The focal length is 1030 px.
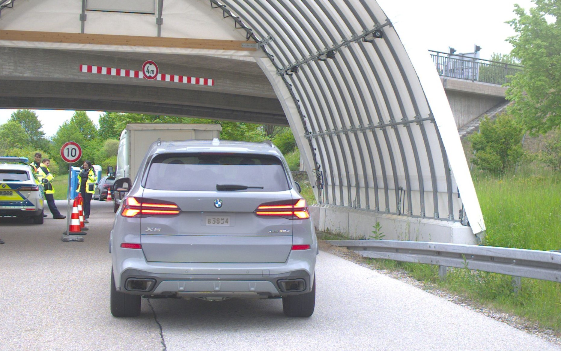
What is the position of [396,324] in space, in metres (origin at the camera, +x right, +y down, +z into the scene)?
(1.12, 1.44, 9.96)

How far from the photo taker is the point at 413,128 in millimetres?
19363

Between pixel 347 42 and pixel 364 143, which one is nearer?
pixel 347 42

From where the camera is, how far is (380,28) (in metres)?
18.7

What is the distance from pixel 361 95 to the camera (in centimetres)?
2171

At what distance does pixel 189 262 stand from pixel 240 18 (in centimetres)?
1793

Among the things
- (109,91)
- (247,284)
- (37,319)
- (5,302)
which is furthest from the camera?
(109,91)

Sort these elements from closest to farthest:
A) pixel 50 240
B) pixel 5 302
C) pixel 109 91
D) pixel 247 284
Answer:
pixel 247 284 → pixel 5 302 → pixel 50 240 → pixel 109 91

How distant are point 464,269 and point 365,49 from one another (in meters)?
8.00

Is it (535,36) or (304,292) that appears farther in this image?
(535,36)

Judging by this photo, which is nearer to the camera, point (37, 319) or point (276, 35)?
point (37, 319)

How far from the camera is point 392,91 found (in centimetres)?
1970

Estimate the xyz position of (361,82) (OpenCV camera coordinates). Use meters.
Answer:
(1.69, -1.93, 21.53)

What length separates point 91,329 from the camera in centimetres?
929

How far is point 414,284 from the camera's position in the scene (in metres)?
13.7

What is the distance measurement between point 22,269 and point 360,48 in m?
8.54

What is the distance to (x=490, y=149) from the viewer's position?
3711 centimetres

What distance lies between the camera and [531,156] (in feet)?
116

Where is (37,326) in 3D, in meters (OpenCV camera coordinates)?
(-2.26, 1.39, 9.54)

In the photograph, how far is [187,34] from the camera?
26.2m

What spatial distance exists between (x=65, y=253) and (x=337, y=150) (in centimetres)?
988

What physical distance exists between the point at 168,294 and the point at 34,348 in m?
1.26

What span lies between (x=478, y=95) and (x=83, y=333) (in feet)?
138
